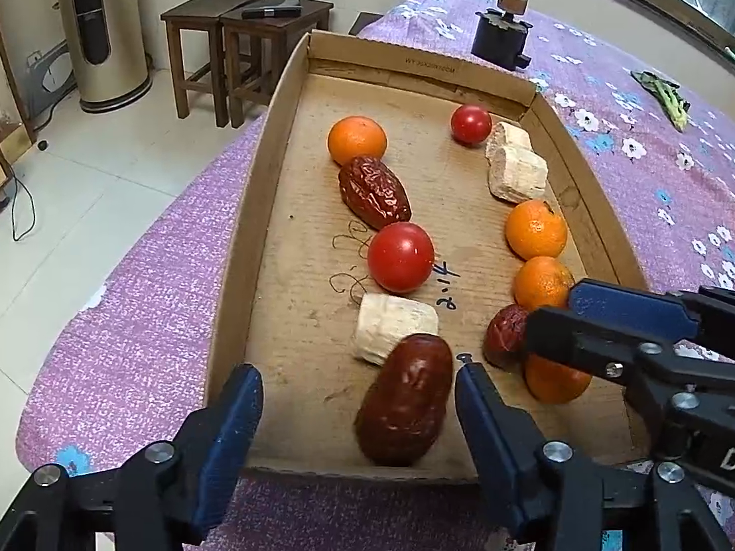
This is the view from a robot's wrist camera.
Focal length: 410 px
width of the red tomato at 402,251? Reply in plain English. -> For the red tomato at 402,251, the width is 3.0 centimeters.
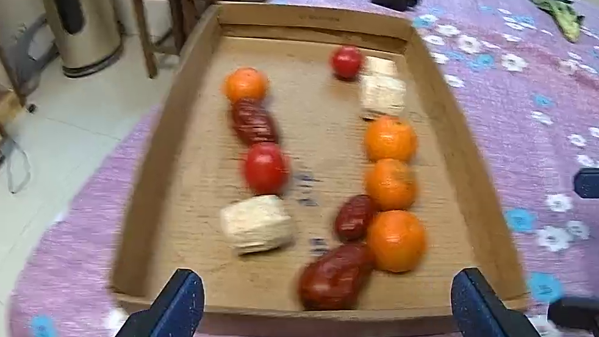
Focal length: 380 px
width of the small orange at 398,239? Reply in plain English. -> For the small orange at 398,239, the width is 3.2 centimeters.
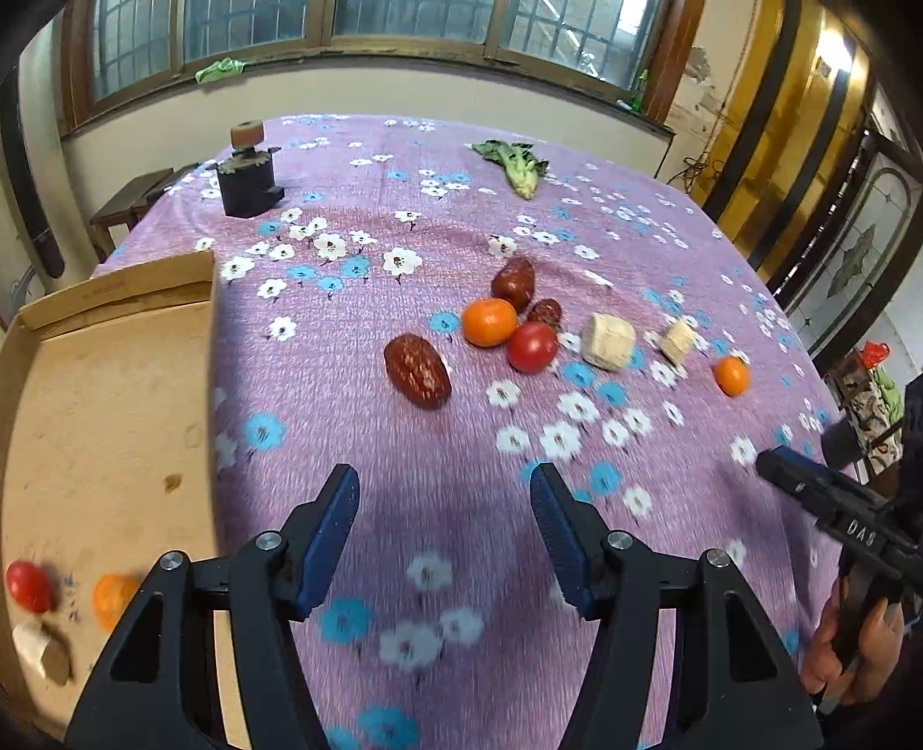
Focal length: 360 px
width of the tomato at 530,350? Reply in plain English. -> For the tomato at 530,350, the width is 2.8 centimeters.
